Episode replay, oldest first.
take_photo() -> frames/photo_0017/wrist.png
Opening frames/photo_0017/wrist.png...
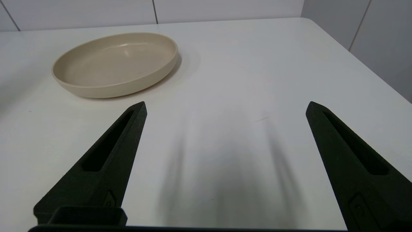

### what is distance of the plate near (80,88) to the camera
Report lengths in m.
roughly 0.288 metres

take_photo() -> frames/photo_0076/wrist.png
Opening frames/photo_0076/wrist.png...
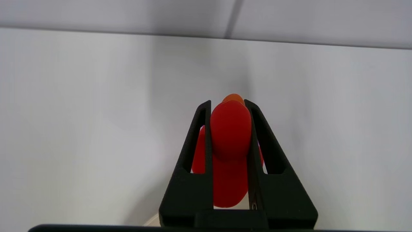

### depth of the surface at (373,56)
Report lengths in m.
roughly 0.285 metres

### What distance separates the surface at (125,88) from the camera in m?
roughly 0.233 metres

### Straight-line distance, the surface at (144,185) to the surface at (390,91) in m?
roughly 0.331 metres

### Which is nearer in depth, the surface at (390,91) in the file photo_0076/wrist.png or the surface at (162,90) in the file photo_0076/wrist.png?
the surface at (162,90) in the file photo_0076/wrist.png

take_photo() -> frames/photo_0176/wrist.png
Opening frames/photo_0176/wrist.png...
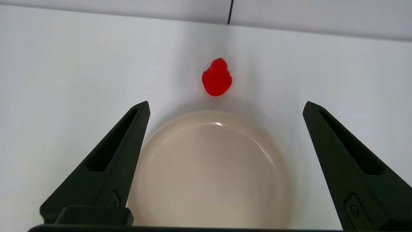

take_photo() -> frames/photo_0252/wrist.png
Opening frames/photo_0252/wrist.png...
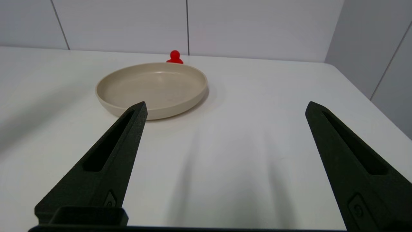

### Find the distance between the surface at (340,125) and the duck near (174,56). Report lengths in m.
roughly 0.479 metres

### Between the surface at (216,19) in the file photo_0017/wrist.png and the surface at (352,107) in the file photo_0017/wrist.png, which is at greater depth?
the surface at (216,19) in the file photo_0017/wrist.png

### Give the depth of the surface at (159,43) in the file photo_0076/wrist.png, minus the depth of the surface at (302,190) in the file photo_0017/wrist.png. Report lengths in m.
0.068 metres

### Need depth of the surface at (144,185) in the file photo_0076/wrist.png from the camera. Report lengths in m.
roughly 0.210 metres

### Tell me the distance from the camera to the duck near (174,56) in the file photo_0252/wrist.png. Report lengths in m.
roughly 0.530 metres

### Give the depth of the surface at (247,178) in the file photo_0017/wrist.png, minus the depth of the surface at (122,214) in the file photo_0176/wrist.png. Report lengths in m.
0.134 metres

